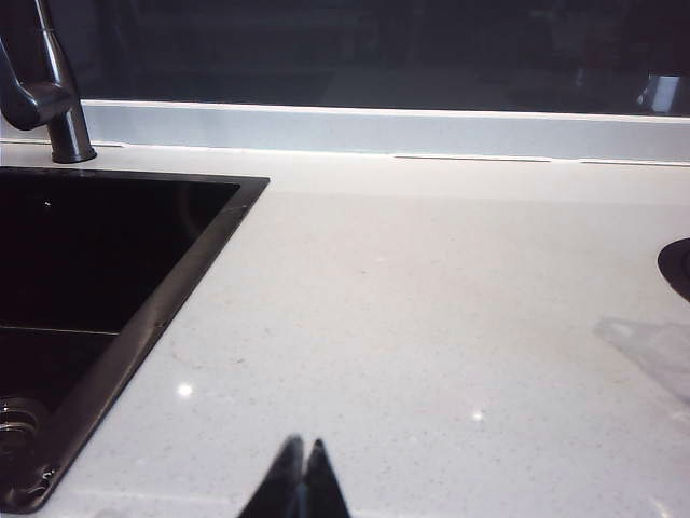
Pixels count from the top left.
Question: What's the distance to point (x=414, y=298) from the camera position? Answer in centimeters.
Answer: ~34.0 cm

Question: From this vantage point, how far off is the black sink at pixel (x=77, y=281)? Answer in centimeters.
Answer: ~36.9 cm

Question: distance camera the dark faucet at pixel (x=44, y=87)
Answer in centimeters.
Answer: ~55.5 cm

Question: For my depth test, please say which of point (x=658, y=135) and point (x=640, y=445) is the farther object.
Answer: Point (x=658, y=135)

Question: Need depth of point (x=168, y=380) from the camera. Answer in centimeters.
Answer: ~26.7 cm

